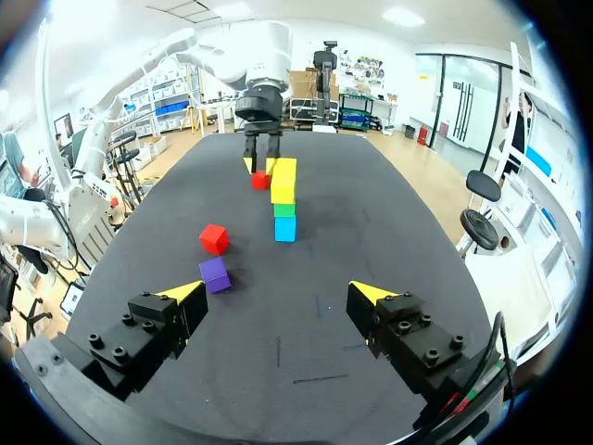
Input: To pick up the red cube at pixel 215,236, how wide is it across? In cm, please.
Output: About 4.2 centimetres
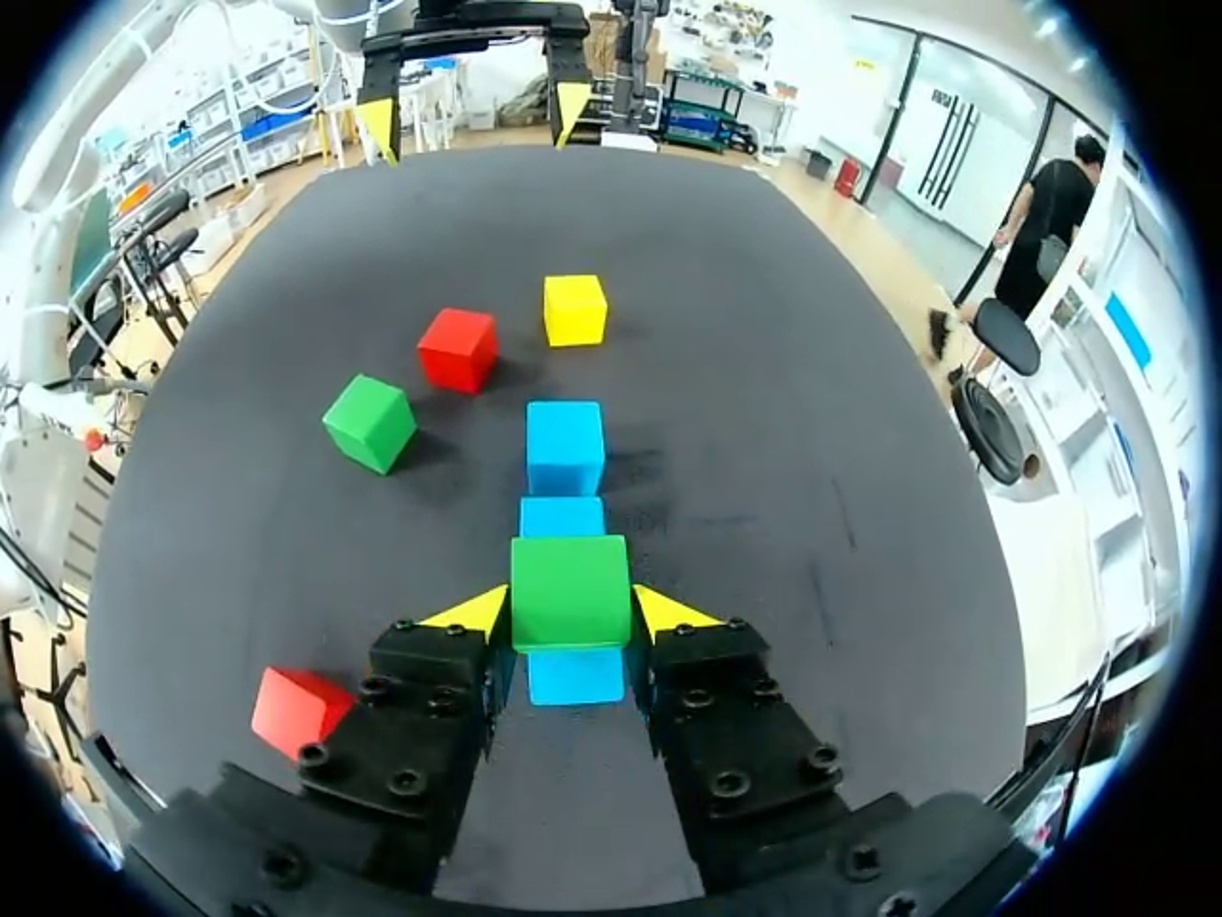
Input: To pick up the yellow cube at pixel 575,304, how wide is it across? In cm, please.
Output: About 3.3 centimetres
